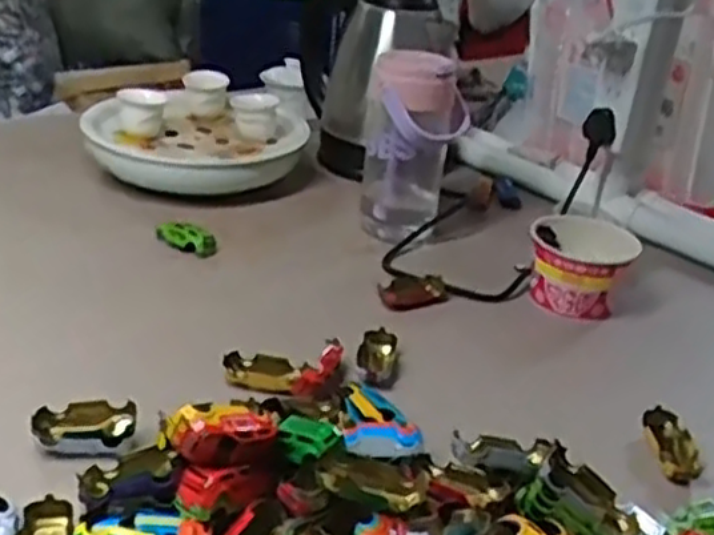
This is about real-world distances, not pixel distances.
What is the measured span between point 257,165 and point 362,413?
446mm

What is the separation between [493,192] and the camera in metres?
1.031

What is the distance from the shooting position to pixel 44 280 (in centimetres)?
80.6

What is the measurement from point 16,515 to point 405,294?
377 millimetres

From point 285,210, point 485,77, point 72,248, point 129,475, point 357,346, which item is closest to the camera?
point 129,475

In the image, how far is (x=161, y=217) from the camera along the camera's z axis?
900 millimetres

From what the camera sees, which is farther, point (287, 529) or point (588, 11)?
point (588, 11)

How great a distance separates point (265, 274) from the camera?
0.840 m

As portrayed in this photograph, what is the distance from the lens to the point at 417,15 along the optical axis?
101.3 cm

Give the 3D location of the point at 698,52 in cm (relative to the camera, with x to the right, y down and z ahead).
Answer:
(35.6, -22.4, 94.8)

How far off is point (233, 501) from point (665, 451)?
308mm

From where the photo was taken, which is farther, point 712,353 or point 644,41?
point 644,41

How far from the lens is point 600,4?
38.83 inches

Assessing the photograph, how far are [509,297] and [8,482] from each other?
0.457m

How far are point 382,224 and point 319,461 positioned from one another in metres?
0.424

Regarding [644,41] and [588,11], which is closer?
[644,41]

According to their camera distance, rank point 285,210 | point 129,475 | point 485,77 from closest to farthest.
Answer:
point 129,475 → point 285,210 → point 485,77

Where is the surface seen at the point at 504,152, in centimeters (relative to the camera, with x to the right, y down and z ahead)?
(17.7, -13.8, 109.1)

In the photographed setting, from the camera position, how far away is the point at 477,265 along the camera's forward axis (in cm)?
91.8

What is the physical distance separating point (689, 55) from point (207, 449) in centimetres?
69.9

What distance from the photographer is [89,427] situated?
591 mm

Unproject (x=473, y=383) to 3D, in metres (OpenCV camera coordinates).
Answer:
(0.093, 0.093, 0.726)

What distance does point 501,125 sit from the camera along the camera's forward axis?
3.893 feet
